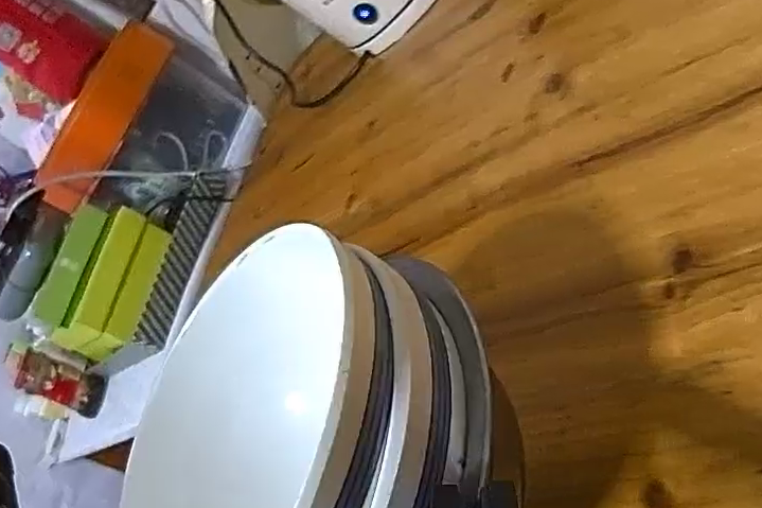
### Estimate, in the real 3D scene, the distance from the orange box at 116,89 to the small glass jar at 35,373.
41.1 centimetres.

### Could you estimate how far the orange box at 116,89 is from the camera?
68.8 centimetres.

